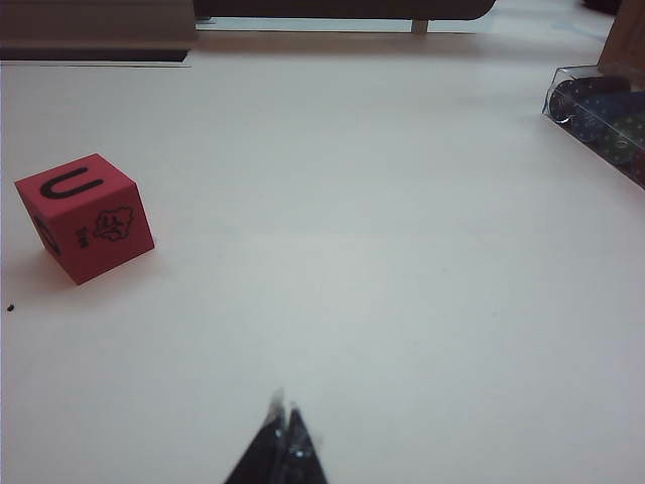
Depth reading at the surface at 326,153, in millimetres?
About 402 mm
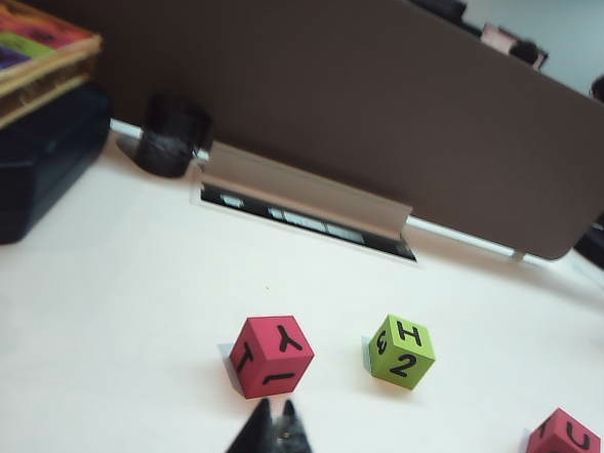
Depth reading at the surface at 201,297, in millimetres?
About 497 mm
